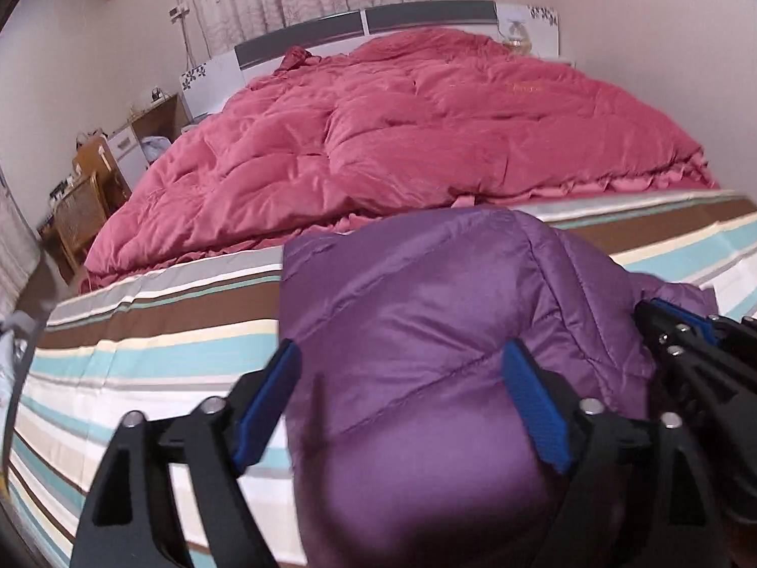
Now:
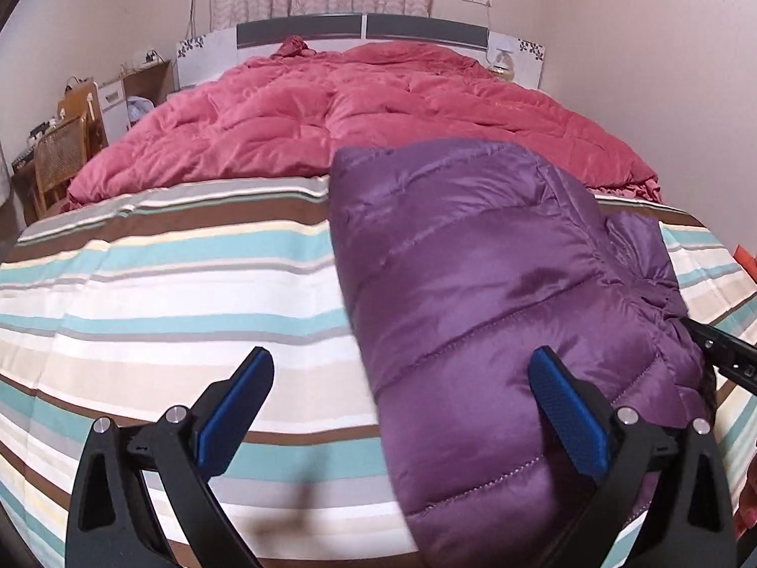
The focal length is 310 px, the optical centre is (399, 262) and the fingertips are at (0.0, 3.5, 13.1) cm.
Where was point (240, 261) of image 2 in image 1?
[222, 378]
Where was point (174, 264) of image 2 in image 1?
[166, 378]
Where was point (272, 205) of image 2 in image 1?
[251, 296]
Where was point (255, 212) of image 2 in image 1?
[234, 307]
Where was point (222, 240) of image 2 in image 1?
[206, 347]
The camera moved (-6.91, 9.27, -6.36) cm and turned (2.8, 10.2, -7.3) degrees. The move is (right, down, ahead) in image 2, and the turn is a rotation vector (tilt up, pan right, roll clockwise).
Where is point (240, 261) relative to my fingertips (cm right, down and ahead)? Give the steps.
Match in image 1: (222, 378)
Lens distortion: too large to triangulate
Estimated depth ≈ 25.2 cm
Right of the camera ≈ -14.3 cm
Down from the camera ≈ 0.0 cm
Offset = (right, down, depth) - fingertips = (-14.3, 0.0, 25.2) - (0.0, 3.5, 13.1) = (-14.3, -3.5, 12.1) cm
Would closing now pinch that exact spot? no
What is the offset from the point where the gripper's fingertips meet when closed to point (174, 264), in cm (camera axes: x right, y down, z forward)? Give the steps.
Match in image 1: (166, 378)
Lens distortion: too large to triangulate
Estimated depth ≈ 23.9 cm
Right of the camera ≈ -21.6 cm
Down from the camera ≈ 0.2 cm
Offset = (right, down, depth) - fingertips = (-21.6, 0.2, 23.9) - (0.0, 3.5, 13.1) = (-21.6, -3.3, 10.8) cm
Would closing now pinch that exact spot? no
